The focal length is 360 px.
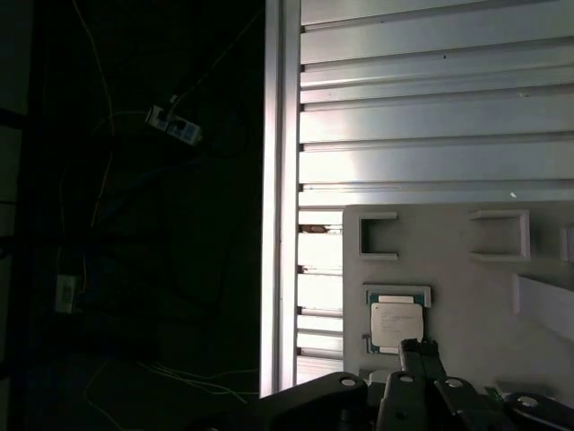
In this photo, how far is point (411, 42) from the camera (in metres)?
0.319

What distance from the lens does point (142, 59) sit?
50.88 inches

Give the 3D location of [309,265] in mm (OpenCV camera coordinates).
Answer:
(23, 41, 338)

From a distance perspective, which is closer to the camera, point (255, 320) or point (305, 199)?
point (305, 199)

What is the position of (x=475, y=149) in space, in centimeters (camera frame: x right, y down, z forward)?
(16.4, -6.3, 30.4)

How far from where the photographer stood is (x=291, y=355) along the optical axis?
33.5 cm

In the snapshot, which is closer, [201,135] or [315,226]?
[315,226]

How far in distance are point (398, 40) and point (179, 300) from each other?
109.9 centimetres

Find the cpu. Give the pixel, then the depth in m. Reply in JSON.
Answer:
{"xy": [398, 325], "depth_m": 0.297}

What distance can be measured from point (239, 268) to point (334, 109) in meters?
0.894

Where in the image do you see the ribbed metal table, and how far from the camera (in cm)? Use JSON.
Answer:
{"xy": [431, 108], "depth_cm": 31.3}

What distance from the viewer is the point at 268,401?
0.336 ft

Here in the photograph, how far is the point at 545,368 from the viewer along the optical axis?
0.916ft

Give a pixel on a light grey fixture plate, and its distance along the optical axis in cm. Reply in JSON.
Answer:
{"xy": [447, 260], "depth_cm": 29.9}

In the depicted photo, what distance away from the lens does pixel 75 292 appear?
1329mm

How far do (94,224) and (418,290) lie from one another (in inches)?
51.80

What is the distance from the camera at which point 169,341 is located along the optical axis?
122.4cm

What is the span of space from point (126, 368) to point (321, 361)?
1.178 meters

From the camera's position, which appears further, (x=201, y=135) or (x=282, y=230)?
(x=201, y=135)

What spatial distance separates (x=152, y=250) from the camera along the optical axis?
4.107ft
